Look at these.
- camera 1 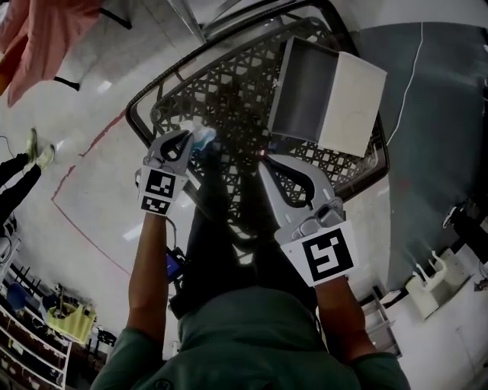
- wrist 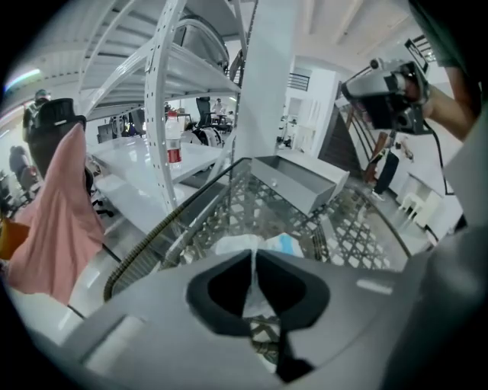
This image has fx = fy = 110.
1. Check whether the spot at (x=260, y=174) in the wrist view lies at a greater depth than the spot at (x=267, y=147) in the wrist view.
nope
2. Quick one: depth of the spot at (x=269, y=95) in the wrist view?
17.6 inches
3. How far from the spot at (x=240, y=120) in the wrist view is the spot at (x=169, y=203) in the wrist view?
18.4 inches
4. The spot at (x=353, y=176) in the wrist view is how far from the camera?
82.9 inches
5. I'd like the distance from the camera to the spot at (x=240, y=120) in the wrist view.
19.5 inches
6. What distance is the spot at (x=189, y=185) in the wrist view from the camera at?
37.1 inches
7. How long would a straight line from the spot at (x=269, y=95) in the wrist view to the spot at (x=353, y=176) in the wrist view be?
110.5 inches
